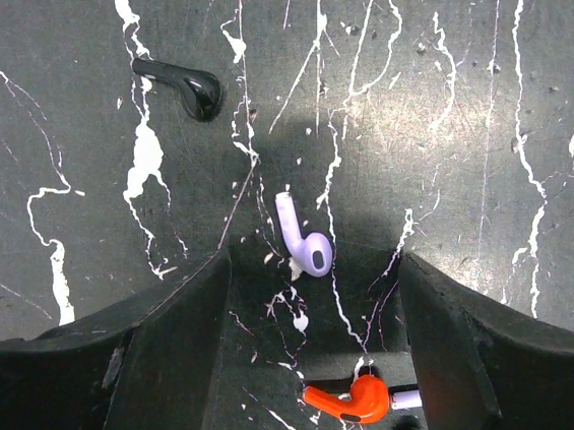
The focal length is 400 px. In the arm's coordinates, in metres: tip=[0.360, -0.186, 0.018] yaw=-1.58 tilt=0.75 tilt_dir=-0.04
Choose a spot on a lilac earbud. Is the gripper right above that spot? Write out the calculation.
Lilac earbud: at (310, 251)
Going straight down, the gripper lands at: (312, 258)
Gap right in the picture ≈ -0.001 m
Gap up in the picture ≈ 0.006 m
Picture right, in the arm's axes = (cos(yaw), sin(yaw)) = (cos(-1.58), sin(-1.58)) = (-0.009, -1.000)
Picture up, in the arm's axes = (-sin(yaw), cos(yaw)) = (1.000, -0.009)
Move = gap right × picture right + gap up × picture up = -0.001 × (-0.009, -1.000) + 0.006 × (1.000, -0.009) = (0.006, 0.001) m
Goal = tip + move = (0.360, -0.186) + (0.006, 0.001) = (0.366, -0.185) m
Length of the move = √(0.006² + 0.001²) = 0.006 m
Lined up (within 0.02 m)? 0.006 < 0.02, so yes
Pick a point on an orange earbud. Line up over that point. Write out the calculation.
Orange earbud: at (369, 404)
Going straight down, the gripper lands at: (312, 258)
Gap right in the picture ≈ 0.021 m
Gap up in the picture ≈ -0.054 m
Picture right, in the arm's axes = (cos(yaw), sin(yaw)) = (cos(-1.58), sin(-1.58)) = (-0.009, -1.000)
Picture up, in the arm's axes = (-sin(yaw), cos(yaw)) = (1.000, -0.009)
Move = gap right × picture right + gap up × picture up = 0.021 × (-0.009, -1.000) + (-0.054) × (1.000, -0.009) = (-0.054, -0.021) m
Goal = tip + move = (0.360, -0.186) + (-0.054, -0.021) = (0.306, -0.207) m
Length of the move = √((-0.054)² + (-0.021)²) = 0.058 m
Already lined up (within 0.02 m)? 0.058 ≥ 0.02, so no
